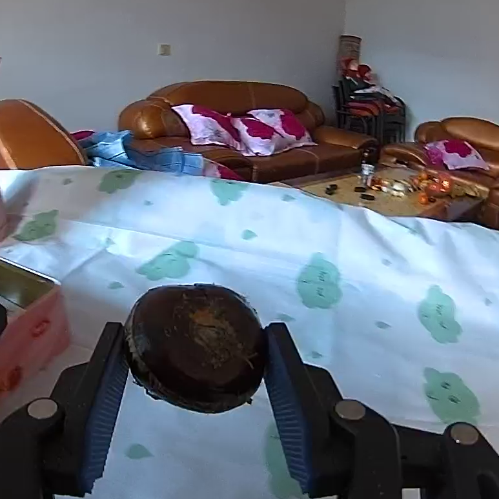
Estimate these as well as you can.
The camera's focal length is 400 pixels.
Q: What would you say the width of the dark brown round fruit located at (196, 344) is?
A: 3.9 cm
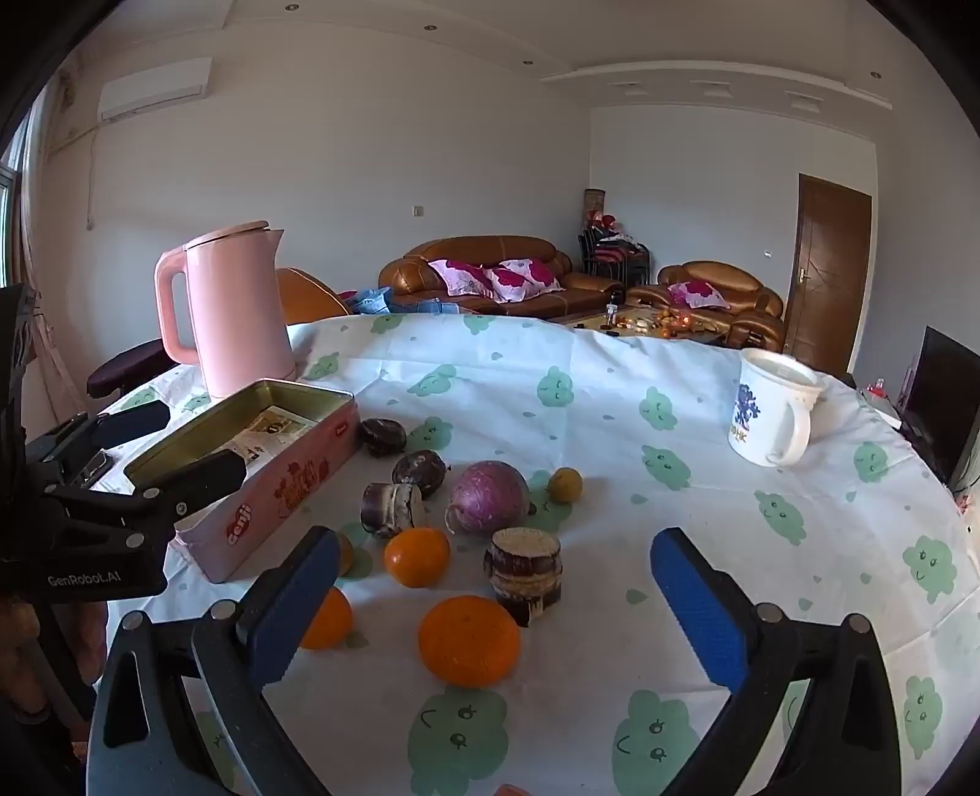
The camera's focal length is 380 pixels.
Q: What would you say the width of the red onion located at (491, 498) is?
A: 4.8 cm
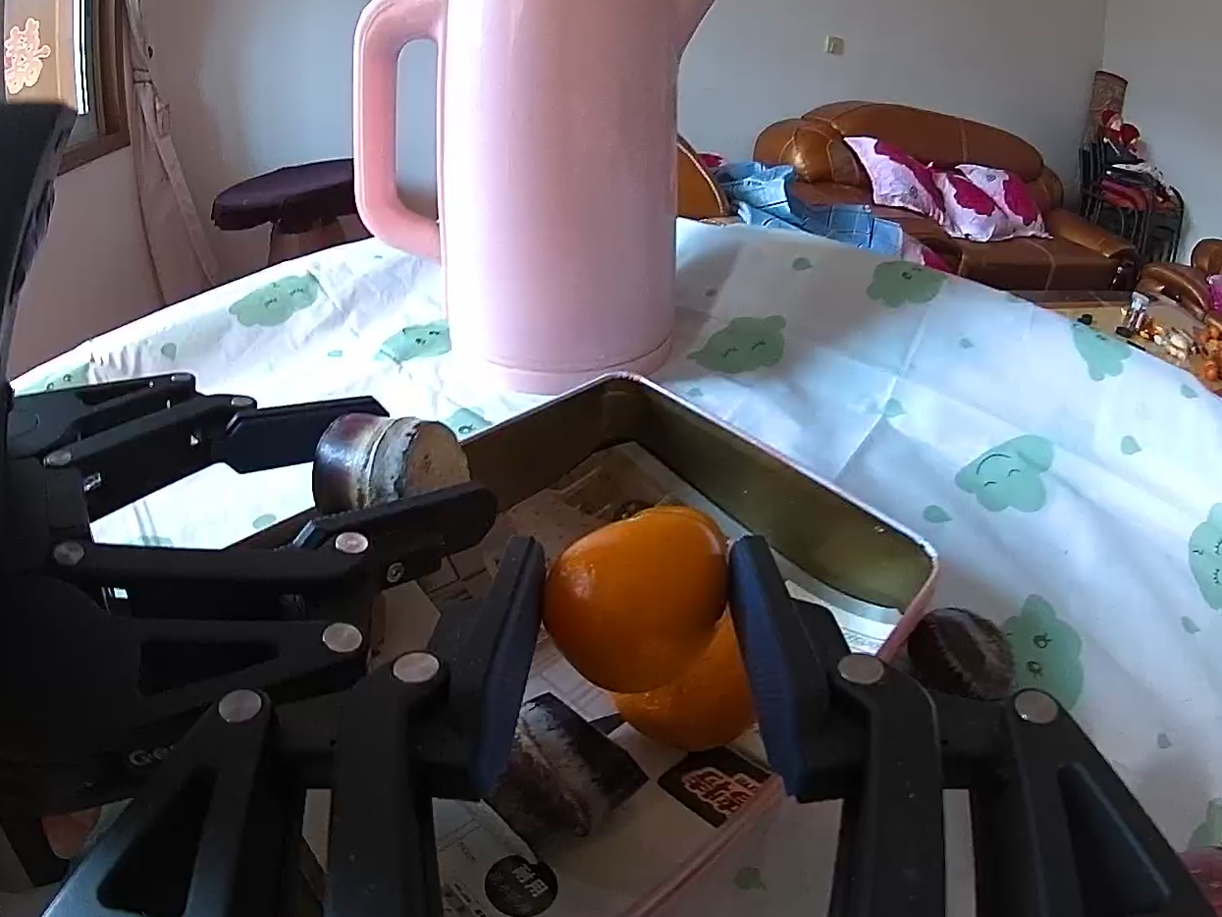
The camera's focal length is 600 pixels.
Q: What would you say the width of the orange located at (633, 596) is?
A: 3.7 cm
